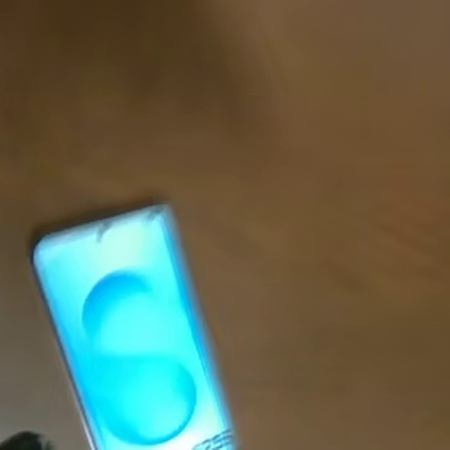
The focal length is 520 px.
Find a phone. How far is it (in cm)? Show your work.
Pixel: (111, 270)
Edge pixels: (70, 375), (205, 332)
Apparent size = √((205 - 70)² + (375 - 332)²) = 142 px
True size ≈ 7.4 cm
Distance from the camera = focal length · true size / apparent size = 520 · 7.4 / 142 = 27.1 cm
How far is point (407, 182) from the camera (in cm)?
36.4
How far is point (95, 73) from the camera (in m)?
0.260
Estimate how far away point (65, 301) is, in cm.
25.3
